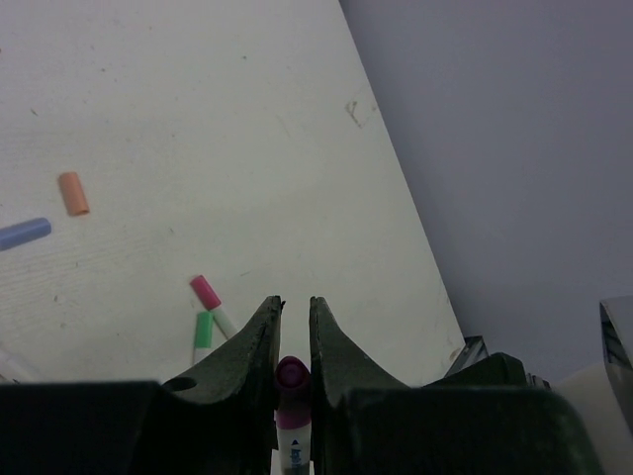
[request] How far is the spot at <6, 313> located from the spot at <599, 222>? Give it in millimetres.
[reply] 700 millimetres
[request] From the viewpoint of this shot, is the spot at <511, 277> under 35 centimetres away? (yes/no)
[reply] no
